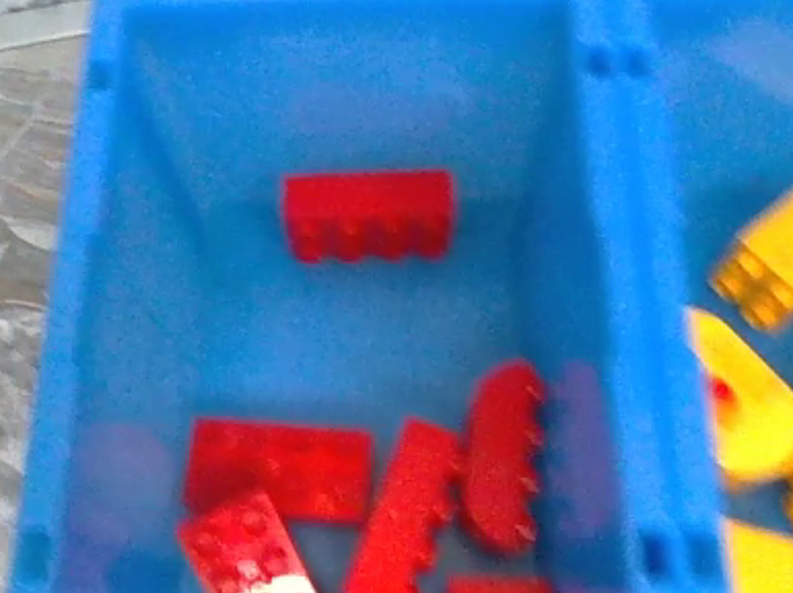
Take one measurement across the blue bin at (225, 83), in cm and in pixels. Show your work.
Real size ≈ 15.9 cm
Edges: (53, 299), (683, 292)
Size in the image = √((683 - 53)² + (299 - 292)²) = 630 px
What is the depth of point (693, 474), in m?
0.184
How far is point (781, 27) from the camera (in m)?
0.242
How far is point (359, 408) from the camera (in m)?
0.306
